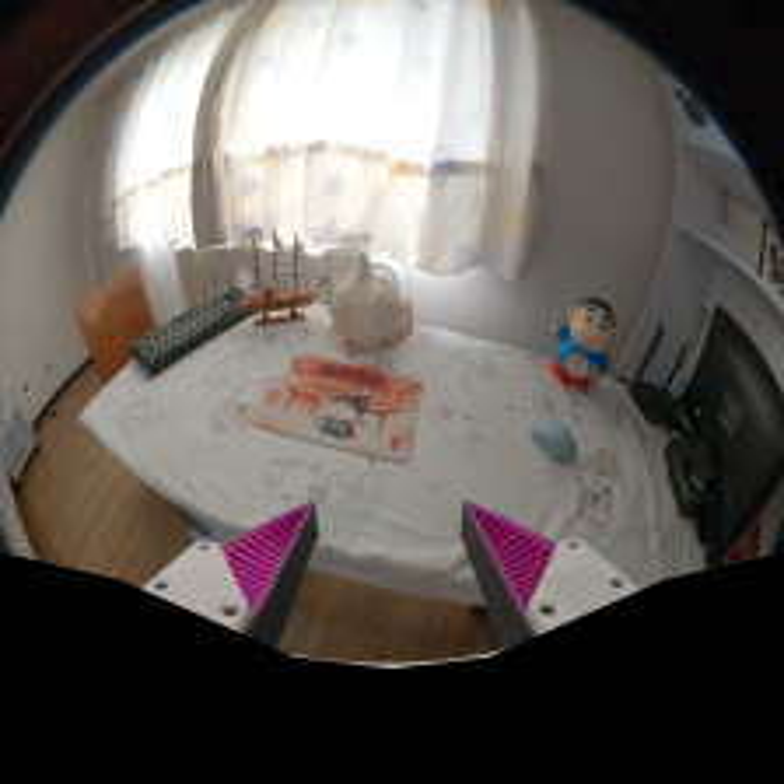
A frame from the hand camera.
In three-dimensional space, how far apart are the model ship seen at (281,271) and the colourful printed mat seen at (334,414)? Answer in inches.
13.9

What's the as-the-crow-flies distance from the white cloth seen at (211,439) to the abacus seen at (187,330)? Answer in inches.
12.3

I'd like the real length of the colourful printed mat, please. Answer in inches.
10.9

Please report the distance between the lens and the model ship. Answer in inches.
23.9

